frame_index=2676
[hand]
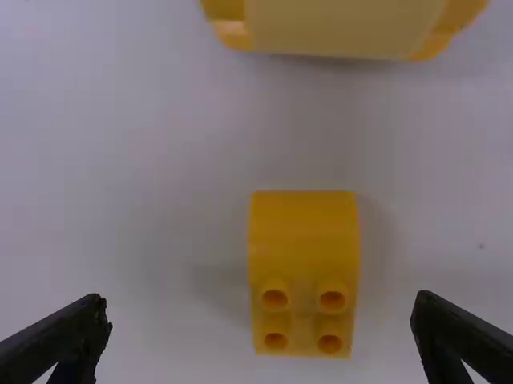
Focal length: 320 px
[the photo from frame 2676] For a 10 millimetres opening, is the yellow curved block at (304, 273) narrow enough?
no
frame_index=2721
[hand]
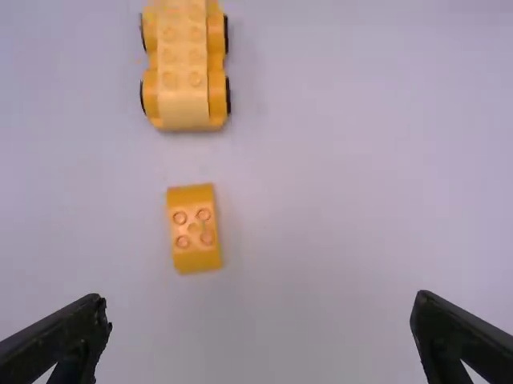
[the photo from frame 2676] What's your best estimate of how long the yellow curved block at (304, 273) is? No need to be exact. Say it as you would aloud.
fifty-one millimetres
